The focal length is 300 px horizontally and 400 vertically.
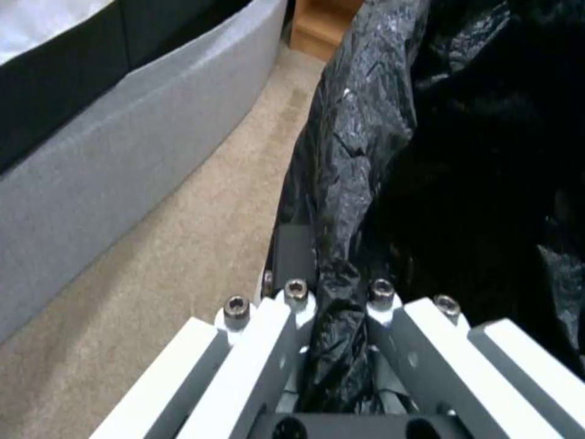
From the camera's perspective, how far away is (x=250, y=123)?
756 mm

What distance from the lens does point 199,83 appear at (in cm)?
52.9

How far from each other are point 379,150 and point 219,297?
1.381 ft

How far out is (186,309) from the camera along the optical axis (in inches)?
18.22

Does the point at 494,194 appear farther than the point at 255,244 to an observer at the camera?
No

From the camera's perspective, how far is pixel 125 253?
49.0cm

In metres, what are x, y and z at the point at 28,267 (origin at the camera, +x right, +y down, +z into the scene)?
(-0.329, 0.045, 0.365)

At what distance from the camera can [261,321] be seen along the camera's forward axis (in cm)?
7.8

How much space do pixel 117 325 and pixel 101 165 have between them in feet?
0.567

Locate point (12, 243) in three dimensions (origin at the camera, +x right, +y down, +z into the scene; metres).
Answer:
(-0.321, 0.021, 0.336)

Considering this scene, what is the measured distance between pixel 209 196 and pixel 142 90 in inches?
8.08

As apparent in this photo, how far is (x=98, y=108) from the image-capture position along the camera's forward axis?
382 millimetres

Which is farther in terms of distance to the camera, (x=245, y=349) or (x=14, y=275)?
(x=14, y=275)

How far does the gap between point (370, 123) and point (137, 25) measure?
41.4 cm

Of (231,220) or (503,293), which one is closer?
(503,293)

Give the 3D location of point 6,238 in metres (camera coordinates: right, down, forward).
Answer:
(-0.320, 0.016, 0.327)

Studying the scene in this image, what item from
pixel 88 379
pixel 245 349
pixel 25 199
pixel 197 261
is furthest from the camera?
pixel 197 261

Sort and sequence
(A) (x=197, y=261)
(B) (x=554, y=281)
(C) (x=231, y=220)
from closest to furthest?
(B) (x=554, y=281) → (A) (x=197, y=261) → (C) (x=231, y=220)

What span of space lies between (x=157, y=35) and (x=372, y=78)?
1.434 ft

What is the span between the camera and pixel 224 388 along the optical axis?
62mm

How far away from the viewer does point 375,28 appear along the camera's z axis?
0.120 m

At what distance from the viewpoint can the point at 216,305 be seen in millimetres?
477

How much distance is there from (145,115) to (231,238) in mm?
210
